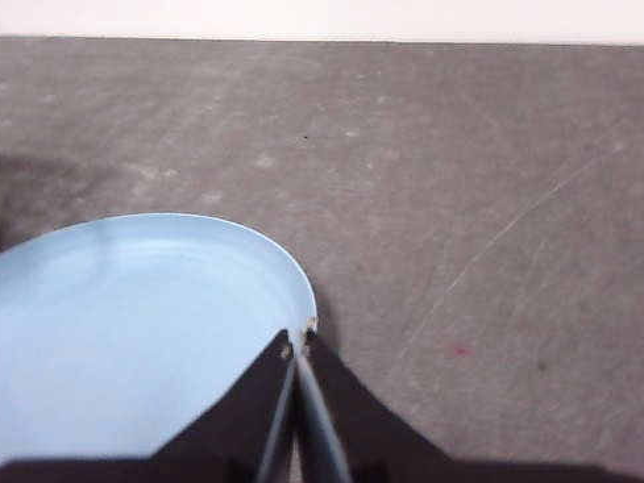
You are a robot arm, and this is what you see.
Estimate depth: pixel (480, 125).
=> Estimated at 51.3 cm.
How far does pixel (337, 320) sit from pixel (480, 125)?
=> My estimate is 27.2 cm.
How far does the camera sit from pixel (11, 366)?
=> It's 29.2 cm away.
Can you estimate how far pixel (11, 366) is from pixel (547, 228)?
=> My estimate is 31.7 cm.
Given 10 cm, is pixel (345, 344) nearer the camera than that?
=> No
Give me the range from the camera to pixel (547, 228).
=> I'd say 38.1 cm.
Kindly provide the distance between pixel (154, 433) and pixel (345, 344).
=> roughly 10.1 cm
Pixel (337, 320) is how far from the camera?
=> 31.8 cm or so.
